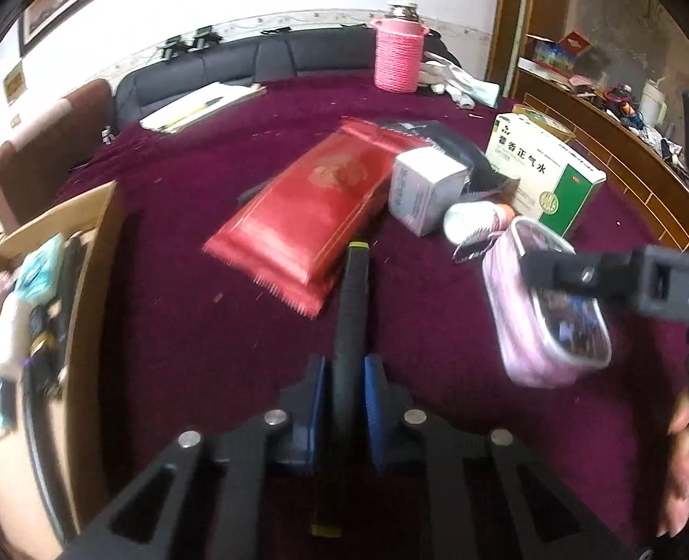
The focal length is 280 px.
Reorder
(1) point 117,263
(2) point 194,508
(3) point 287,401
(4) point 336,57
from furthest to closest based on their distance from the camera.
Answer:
(4) point 336,57 > (1) point 117,263 > (3) point 287,401 > (2) point 194,508

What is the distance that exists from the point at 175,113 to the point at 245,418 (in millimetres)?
503

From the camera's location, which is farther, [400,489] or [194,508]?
[400,489]

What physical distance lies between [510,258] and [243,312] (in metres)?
0.14

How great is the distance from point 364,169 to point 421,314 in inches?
4.10

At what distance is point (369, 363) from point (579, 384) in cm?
13.4

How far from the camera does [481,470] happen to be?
59 mm

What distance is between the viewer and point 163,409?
10.8cm

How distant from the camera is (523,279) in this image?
116 mm

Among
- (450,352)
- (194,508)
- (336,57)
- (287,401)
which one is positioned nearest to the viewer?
(194,508)

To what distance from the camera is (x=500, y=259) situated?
0.14 meters

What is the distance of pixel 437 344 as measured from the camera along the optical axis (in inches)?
5.36

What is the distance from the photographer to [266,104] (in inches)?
14.52

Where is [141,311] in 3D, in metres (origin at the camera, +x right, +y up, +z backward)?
(-0.126, -0.019, -0.143)

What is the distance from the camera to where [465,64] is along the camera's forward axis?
1.24 meters

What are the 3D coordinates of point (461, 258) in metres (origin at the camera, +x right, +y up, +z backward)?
(0.076, 0.014, -0.172)

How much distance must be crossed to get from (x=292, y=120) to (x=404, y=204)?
0.24 m

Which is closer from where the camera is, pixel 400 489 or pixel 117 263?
pixel 400 489

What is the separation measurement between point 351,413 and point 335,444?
1.4 centimetres

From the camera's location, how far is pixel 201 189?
0.22 m

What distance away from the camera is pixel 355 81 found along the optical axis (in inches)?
17.80

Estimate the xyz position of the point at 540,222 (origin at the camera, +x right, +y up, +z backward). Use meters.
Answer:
(0.162, 0.049, -0.189)
